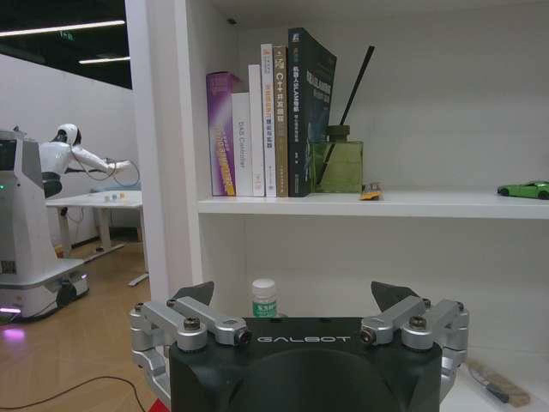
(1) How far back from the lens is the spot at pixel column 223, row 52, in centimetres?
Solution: 62.9 cm
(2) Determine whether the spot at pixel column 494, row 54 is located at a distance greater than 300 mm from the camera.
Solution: Yes
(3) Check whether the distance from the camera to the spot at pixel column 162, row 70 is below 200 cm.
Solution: Yes
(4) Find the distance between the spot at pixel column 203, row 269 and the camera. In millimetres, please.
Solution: 558 mm
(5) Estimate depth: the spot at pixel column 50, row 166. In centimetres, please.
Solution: 256.8 cm
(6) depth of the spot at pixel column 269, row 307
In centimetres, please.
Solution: 56.4 cm
